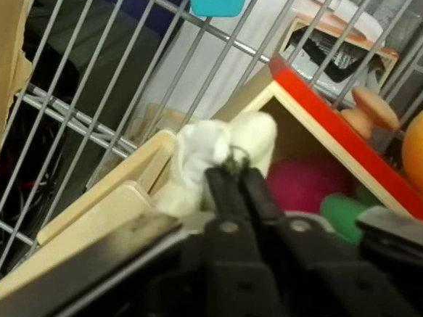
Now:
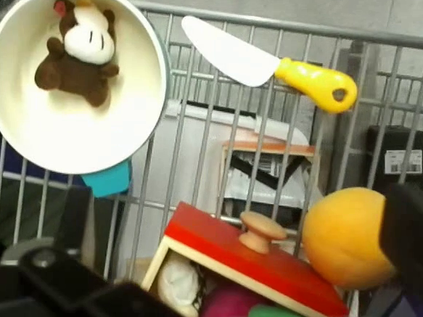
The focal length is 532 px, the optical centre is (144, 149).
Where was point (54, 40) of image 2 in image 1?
out of view
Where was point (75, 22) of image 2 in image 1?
out of view
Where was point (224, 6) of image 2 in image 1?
out of view
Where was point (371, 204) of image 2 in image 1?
out of view
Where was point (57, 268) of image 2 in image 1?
on the gripper
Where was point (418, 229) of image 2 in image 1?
on the gripper
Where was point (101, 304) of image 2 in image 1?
on the gripper
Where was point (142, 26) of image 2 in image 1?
out of view
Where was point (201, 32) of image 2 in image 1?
out of view
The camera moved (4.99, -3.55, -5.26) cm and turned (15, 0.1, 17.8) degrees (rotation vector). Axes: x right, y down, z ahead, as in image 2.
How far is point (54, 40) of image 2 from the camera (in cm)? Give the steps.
Match in image 1: out of view, so can't triangulate
Depth ≈ 37.1 cm
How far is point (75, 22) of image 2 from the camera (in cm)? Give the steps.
Match in image 1: out of view, so can't triangulate
Depth ≈ 37.1 cm
